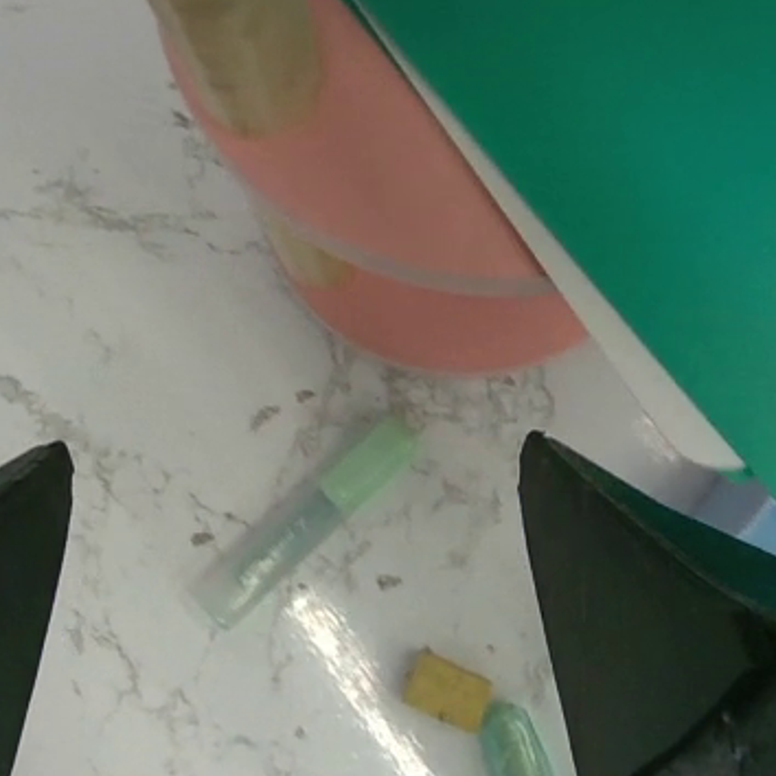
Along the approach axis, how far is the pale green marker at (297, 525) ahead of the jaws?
~10.3 cm
